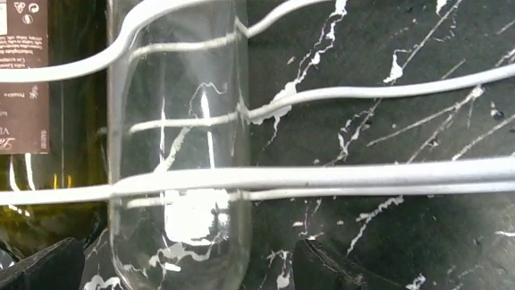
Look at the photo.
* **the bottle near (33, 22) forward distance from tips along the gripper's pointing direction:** 9 cm.
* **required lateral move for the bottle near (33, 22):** Left.
